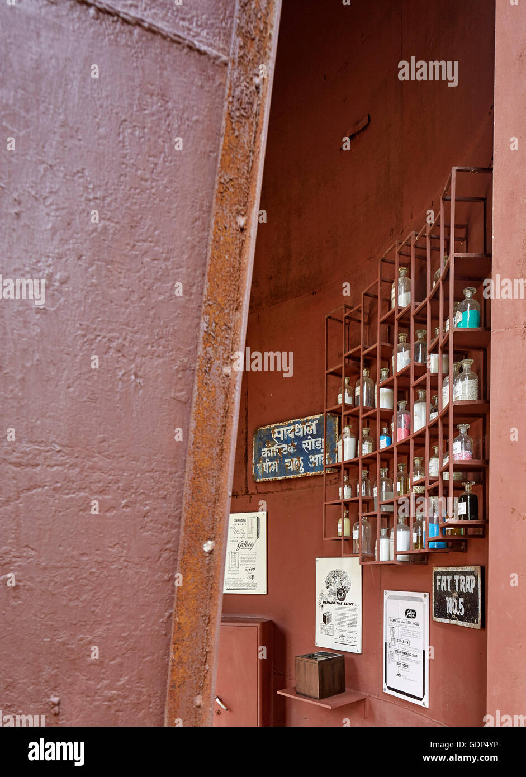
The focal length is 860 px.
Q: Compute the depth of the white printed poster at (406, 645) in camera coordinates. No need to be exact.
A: 3.4 meters
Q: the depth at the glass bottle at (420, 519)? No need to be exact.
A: 3.1 meters
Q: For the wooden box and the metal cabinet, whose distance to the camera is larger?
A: the metal cabinet
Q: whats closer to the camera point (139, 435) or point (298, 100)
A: point (139, 435)
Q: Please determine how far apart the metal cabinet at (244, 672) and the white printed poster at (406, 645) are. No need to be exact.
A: 1.2 meters
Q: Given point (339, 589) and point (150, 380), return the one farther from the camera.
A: point (339, 589)
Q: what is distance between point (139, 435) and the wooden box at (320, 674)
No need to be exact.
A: 2.5 meters
